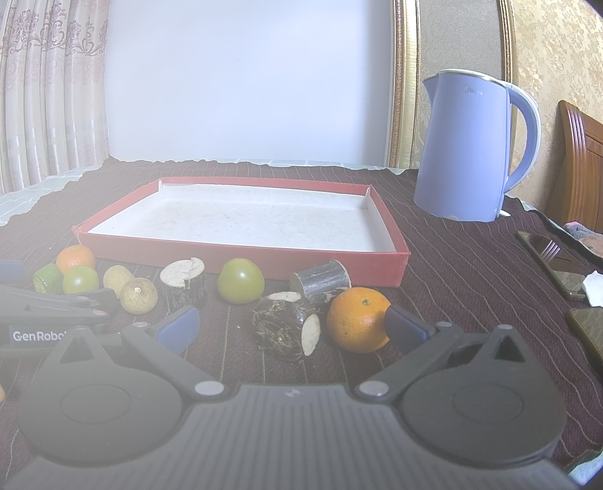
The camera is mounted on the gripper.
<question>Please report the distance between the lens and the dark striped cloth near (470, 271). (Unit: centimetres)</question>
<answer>24 centimetres</answer>
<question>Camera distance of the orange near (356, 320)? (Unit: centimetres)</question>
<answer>15 centimetres</answer>
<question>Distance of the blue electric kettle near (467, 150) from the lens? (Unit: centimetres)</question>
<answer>33 centimetres</answer>
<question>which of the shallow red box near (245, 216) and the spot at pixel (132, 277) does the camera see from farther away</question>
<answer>the shallow red box near (245, 216)</answer>
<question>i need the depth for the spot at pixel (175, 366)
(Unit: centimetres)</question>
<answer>6 centimetres</answer>
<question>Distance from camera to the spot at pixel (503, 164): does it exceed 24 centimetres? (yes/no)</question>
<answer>yes</answer>
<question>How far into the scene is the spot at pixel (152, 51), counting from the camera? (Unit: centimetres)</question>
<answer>86 centimetres</answer>
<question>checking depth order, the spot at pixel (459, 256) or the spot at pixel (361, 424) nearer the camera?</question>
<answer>the spot at pixel (361, 424)</answer>
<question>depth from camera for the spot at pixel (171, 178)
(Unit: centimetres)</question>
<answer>39 centimetres</answer>
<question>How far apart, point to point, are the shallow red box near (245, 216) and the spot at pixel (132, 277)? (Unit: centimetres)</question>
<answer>18 centimetres</answer>
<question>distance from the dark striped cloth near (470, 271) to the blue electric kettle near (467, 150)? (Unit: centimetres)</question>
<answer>19 centimetres</answer>
